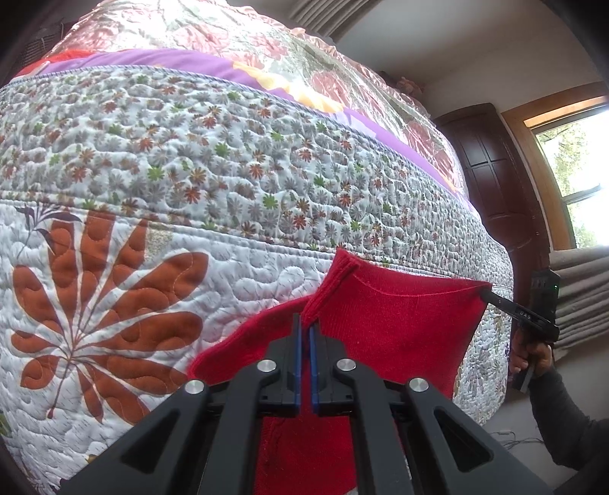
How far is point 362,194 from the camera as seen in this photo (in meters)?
0.250

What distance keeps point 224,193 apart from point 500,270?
0.866 m

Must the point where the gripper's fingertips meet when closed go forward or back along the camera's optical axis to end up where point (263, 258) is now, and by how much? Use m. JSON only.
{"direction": "forward", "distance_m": 0.064}

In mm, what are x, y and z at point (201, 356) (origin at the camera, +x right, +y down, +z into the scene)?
(-76, 72, 149)

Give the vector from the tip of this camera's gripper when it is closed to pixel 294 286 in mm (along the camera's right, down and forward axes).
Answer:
(-9, -10, 78)

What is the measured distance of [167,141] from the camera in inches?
5.72

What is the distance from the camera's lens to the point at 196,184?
160mm

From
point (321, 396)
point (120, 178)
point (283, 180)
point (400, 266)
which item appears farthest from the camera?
point (400, 266)

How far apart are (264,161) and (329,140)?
3.28 inches

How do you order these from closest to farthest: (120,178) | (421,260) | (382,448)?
1. (382,448)
2. (120,178)
3. (421,260)

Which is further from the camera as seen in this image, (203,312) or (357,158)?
(357,158)

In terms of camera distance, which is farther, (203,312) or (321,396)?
(203,312)

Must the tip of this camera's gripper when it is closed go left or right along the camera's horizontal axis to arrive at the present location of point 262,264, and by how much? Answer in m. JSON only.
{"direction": "left", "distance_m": 0.035}

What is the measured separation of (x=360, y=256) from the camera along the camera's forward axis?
0.251 metres

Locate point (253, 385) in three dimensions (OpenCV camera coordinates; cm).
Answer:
(-1.6, 4.1, 6.6)

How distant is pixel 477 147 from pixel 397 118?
68.2 cm

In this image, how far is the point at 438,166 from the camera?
3.080ft

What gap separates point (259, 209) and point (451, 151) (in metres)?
1.312

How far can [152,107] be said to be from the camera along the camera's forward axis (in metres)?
0.136

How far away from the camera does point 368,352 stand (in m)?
0.192

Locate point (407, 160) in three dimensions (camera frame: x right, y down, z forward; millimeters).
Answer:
(151, -145, 298)

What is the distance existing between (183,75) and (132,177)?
0.406 feet

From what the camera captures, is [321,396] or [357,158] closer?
[321,396]

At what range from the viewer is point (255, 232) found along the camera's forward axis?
0.191m

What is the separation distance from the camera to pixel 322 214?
0.734 ft

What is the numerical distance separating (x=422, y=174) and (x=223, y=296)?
0.333m

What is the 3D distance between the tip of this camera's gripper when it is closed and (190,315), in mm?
86
